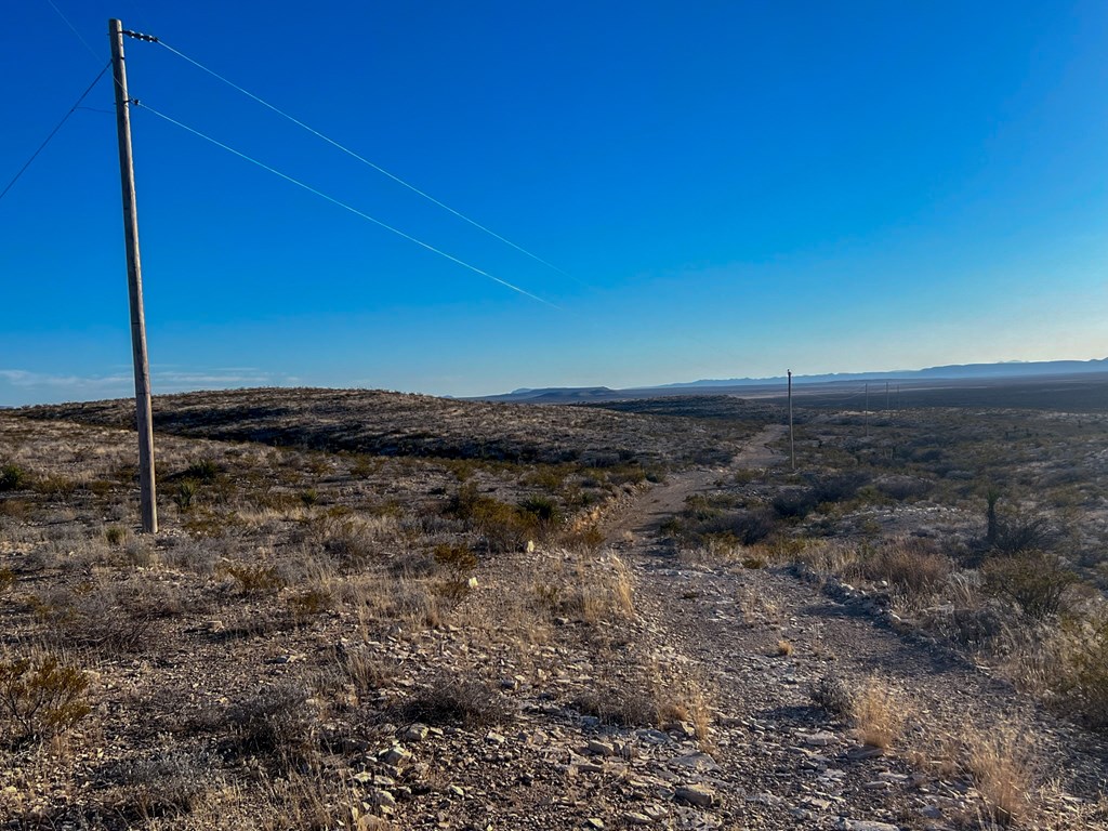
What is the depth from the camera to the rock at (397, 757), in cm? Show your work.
Edges: (378, 756), (412, 756)
True size across the view ≈ 24.1 cm
Apparent size = 412 - 378 = 34 px
Focal length ≈ 680 px
Depth = focal length · true size / apparent size = 680 · 24.1 / 34 = 482.0 cm
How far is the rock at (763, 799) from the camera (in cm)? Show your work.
Edges: (745, 795), (785, 802)
True size across the view ≈ 26.7 cm
Apparent size = √((785 - 745)² + (802 - 795)²) = 41 px
Depth = focal length · true size / apparent size = 680 · 26.7 / 41 = 442.8 cm
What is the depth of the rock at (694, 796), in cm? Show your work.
Edges: (674, 791), (715, 799)
True size across the view ≈ 27.1 cm
Apparent size = √((715 - 674)² + (799 - 791)²) = 42 px
Depth = focal length · true size / apparent size = 680 · 27.1 / 42 = 438.8 cm
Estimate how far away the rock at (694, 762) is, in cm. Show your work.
Edges: (670, 762), (715, 762)
True size across the view ≈ 33.1 cm
Apparent size = 715 - 670 = 45 px
Depth = focal length · true size / apparent size = 680 · 33.1 / 45 = 500.2 cm
